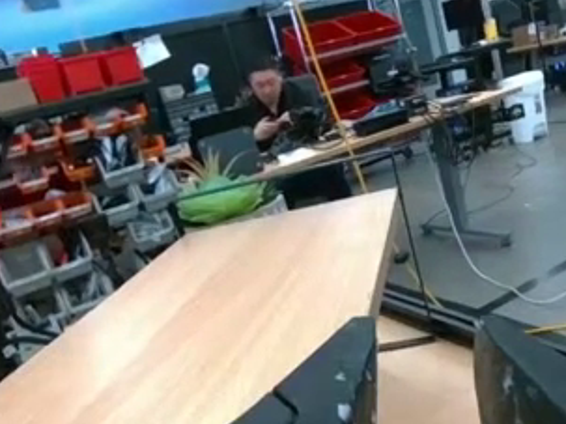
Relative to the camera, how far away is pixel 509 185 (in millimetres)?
4139

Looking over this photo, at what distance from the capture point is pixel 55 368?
0.33m

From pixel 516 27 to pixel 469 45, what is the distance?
46.8 centimetres

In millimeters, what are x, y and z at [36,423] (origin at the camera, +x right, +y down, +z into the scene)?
(-103, 90, 267)

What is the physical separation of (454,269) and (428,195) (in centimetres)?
107.7

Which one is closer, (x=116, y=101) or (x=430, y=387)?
(x=430, y=387)

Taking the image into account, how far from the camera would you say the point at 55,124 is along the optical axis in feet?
7.71

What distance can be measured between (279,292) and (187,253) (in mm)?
172

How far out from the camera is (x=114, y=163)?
2.41 metres

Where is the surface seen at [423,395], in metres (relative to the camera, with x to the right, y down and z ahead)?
(0.109, 0.142, 0.452)

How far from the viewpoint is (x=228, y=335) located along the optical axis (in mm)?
298

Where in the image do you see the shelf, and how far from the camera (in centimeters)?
(426,391), 45.7 centimeters

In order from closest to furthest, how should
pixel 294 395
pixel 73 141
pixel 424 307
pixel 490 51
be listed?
1. pixel 294 395
2. pixel 424 307
3. pixel 73 141
4. pixel 490 51

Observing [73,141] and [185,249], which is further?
[73,141]

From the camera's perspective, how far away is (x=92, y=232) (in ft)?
8.10

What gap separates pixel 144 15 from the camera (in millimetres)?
4931

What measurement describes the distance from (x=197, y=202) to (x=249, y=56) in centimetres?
443.6

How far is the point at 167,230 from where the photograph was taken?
8.290ft
